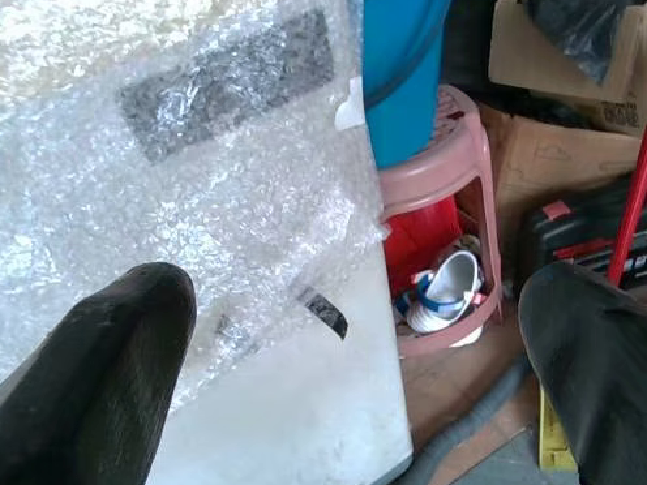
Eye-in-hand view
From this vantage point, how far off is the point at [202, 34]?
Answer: Estimated at 11.7 inches.
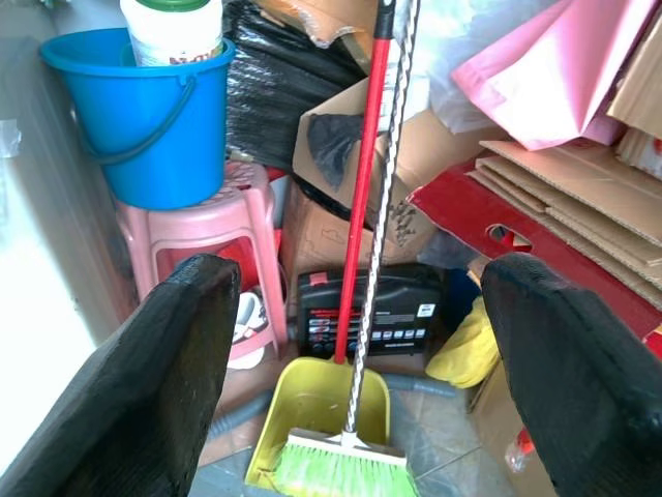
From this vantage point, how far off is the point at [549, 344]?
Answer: Estimated at 2.9 inches.
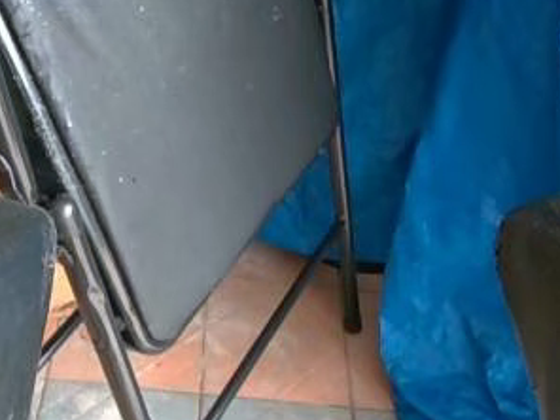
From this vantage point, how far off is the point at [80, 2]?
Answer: Estimated at 18.6 inches.
